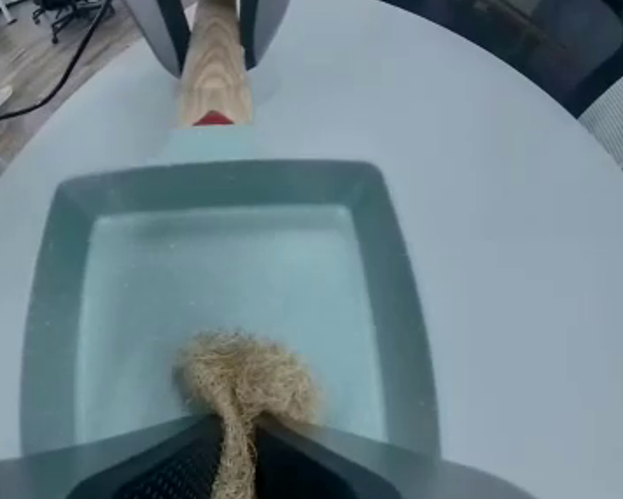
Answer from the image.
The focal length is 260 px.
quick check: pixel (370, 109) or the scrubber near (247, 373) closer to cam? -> the scrubber near (247, 373)
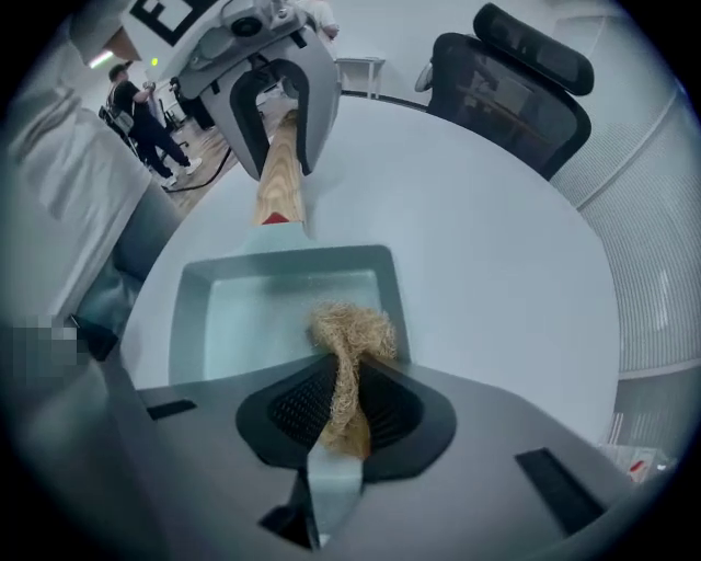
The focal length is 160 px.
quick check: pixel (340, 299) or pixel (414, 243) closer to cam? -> pixel (340, 299)
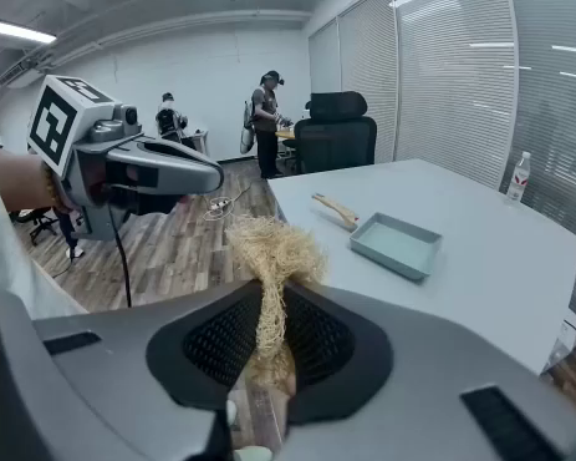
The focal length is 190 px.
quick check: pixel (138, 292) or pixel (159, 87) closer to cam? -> pixel (138, 292)
